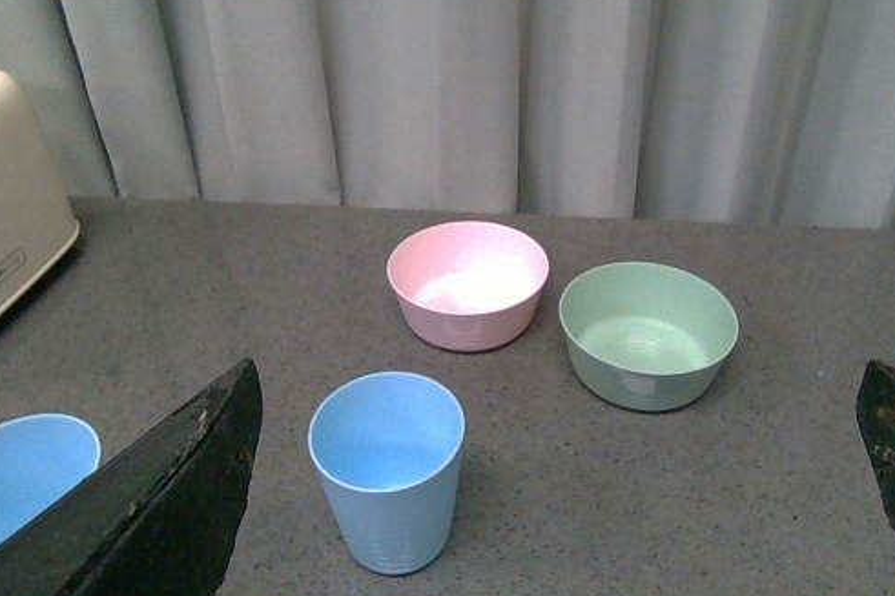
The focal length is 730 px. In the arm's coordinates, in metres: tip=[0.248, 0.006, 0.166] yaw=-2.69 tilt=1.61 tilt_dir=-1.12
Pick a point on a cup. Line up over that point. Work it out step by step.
Cup: at (385, 436)
Going straight down, the gripper lands: below the picture
Offset right in the picture ≈ -0.071 m
Offset up in the picture ≈ 0.222 m
Picture right, in the arm's axes = (cos(yaw), sin(yaw)) = (cos(-2.69), sin(-2.69)) = (-0.900, -0.436)
Picture up, in the arm's axes = (-sin(yaw), cos(yaw)) = (0.436, -0.900)
Move = offset right × picture right + offset up × picture up = -0.071 × (-0.900, -0.436) + 0.222 × (0.436, -0.900) = (0.161, -0.169) m
New position = tip + move = (0.248, 0.006) + (0.161, -0.169) = (0.409, -0.163) m
Distance to move = √(0.161² + (-0.169)²) = 0.233 m
Already lined up (within 0.02 m)? 0.233 ≥ 0.02, so no
